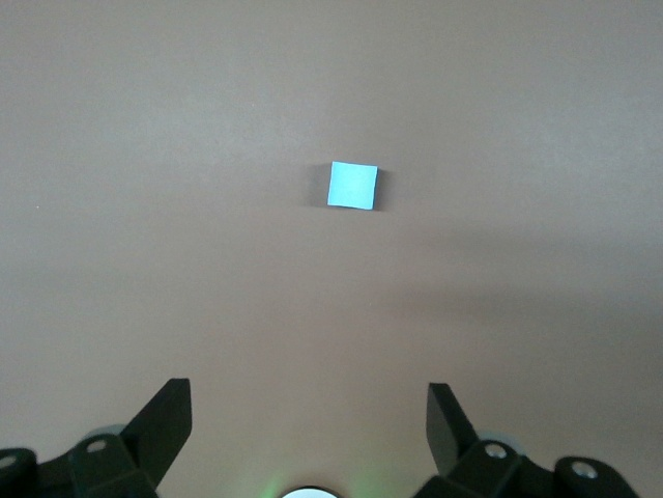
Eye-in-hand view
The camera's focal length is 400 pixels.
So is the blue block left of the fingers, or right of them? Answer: right
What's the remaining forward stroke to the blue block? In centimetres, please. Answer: 38.6 cm
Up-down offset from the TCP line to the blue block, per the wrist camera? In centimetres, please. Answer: up 12.6 cm
